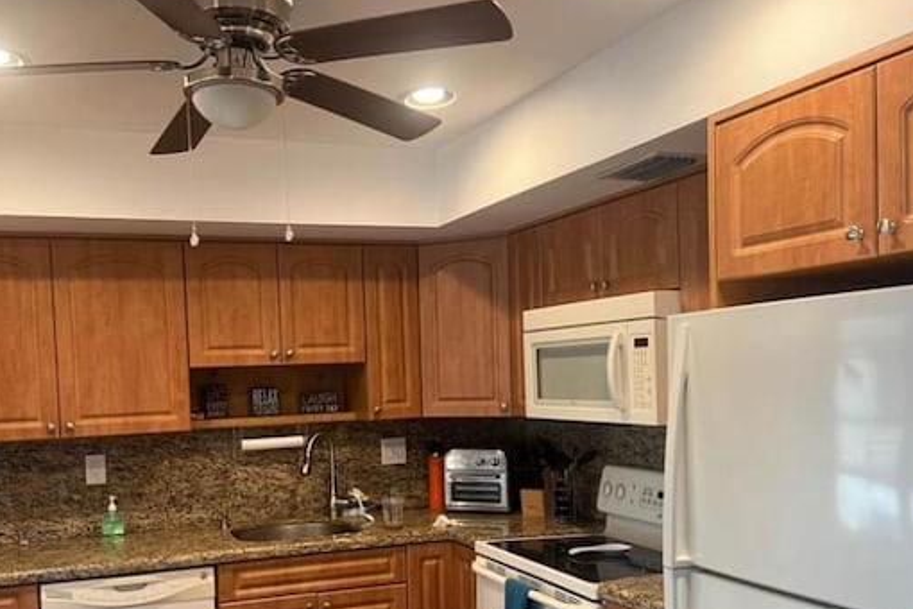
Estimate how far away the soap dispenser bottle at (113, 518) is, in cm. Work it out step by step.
Endpoints: (113, 494), (113, 537)
Real span ≈ 16.7 cm
Apparent span = 537 − 494 = 43 px
Focal length ≈ 810 px
Distance = focal length × real span ÷ apparent span = 810 × 16.7 ÷ 43 = 314.6 cm
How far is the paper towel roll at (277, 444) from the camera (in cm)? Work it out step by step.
Endpoints: (240, 445), (306, 441)
Real span ≈ 27.5 cm
Apparent span = √((306 − 240)² + (445 − 441)²) = 66 px
Distance = focal length × real span ÷ apparent span = 810 × 27.5 ÷ 66 = 337.5 cm
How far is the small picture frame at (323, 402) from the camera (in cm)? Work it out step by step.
Endpoints: (300, 404), (341, 402)
Real span ≈ 17.6 cm
Apparent span = √((341 − 300)² + (404 − 402)²) = 41 px
Distance = focal length × real span ÷ apparent span = 810 × 17.6 ÷ 41 = 347.7 cm
